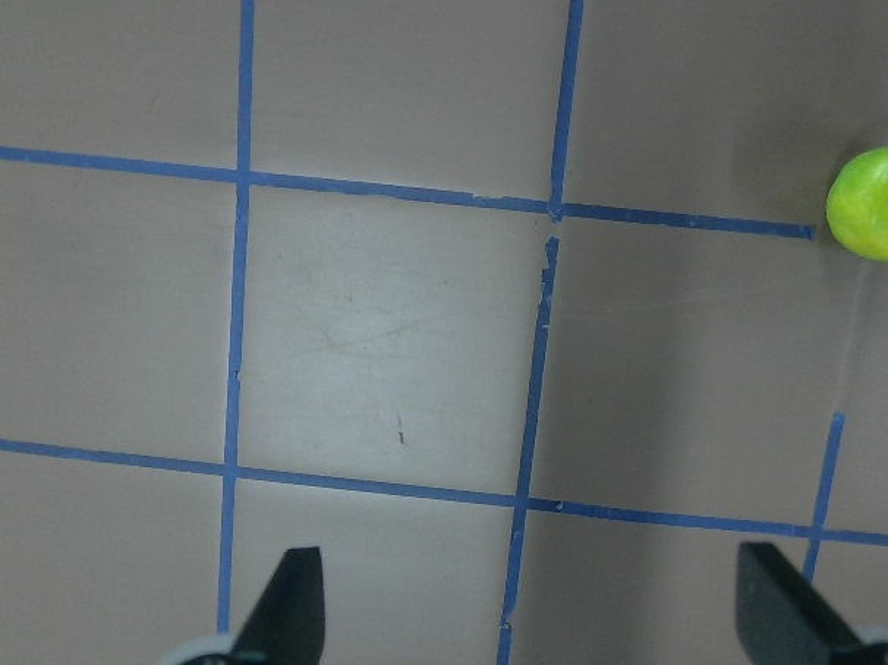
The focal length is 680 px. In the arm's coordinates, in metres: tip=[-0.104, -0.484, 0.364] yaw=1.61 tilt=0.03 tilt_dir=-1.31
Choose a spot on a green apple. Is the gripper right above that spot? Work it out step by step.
Green apple: at (884, 195)
Spot straight below the gripper: (505, 332)
Gap right in the picture: about 0.251 m
Gap up in the picture: about 0.097 m
Picture right, in the arm's axes = (cos(yaw), sin(yaw)) = (cos(1.61), sin(1.61)) = (-0.039, 0.999)
Picture up, in the arm's axes = (-sin(yaw), cos(yaw)) = (-0.999, -0.039)
Move = gap right * picture right + gap up * picture up = 0.251 * (-0.039, 0.999) + 0.097 * (-0.999, -0.039) = (-0.107, 0.247) m
Goal = tip + move = (-0.104, -0.484) + (-0.107, 0.247) = (-0.211, -0.237) m
Length of the move = sqrt((-0.107)^2 + 0.247^2) = 0.269 m
Lined up (within 0.02 m)? 0.269 >= 0.02, so no
